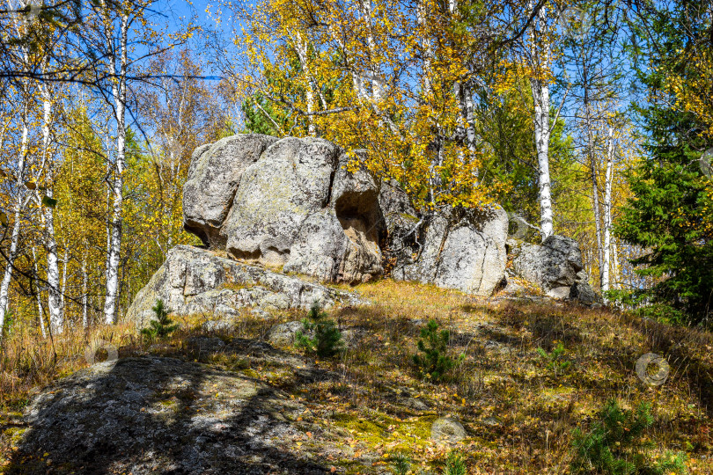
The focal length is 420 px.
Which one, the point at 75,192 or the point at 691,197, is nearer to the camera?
the point at 691,197

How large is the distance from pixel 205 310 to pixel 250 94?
45.9 ft

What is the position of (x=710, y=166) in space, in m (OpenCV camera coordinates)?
(4.44, -0.89, 5.29)

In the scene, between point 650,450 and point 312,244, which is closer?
point 650,450

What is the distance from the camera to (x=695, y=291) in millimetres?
9930

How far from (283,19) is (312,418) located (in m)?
17.1

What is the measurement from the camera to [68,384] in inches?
153

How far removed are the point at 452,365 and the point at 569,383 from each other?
1.59m

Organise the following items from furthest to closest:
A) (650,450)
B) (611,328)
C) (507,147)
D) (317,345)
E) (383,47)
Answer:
(507,147) > (383,47) > (611,328) > (317,345) > (650,450)

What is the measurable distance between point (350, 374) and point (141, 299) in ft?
28.3

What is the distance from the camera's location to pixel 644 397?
516 cm

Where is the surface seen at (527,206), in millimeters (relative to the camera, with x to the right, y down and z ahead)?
(8842, -1614, 21781)

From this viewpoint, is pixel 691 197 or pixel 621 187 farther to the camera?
pixel 621 187

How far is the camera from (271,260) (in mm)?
12211

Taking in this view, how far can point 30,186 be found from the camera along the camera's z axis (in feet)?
8.37

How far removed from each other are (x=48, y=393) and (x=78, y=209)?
17131 millimetres

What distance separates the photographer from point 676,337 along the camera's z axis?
7.19 metres

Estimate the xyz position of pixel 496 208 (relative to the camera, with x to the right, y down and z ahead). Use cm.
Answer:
(470, -96, 1411)

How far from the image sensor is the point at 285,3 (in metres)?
15.8

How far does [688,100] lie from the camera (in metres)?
11.0

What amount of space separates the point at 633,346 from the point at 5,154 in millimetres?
15939

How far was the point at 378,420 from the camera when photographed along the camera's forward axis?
4113 mm

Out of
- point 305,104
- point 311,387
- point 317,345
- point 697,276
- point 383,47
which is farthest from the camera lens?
point 305,104
